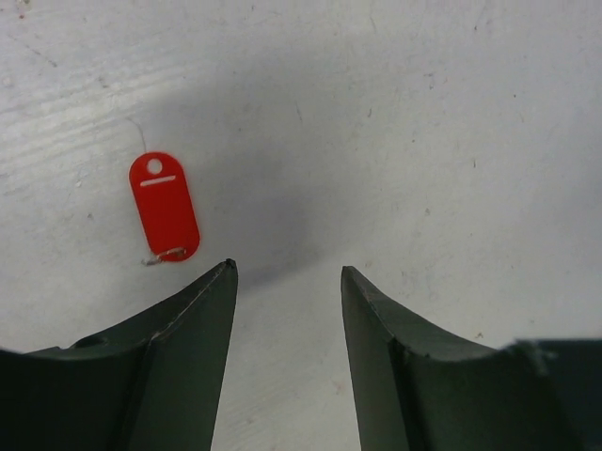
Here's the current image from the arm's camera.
Query: Tell me the distance from the viewpoint to the surface at <425, 437>. Use m.
Result: 0.058
Query: Find the depth of the surface at <485, 311>. Use m.
Result: 0.239
Query: How far is the surface at <202, 91> from where the picture was taken (m)?
Result: 0.153
Query: How far do you reckon the surface at <202, 91> is from the surface at <154, 241> (m)?
Result: 0.067
Query: From where this photo was taken, how far away is the surface at <287, 83> (m)?
Result: 0.162
Query: Which of these two is further from the camera: the surface at <234, 45>, the surface at <367, 123>?
Result: surface at <367, 123>
Query: Depth estimate for the surface at <154, 241>, please. Use m.
Result: 0.161
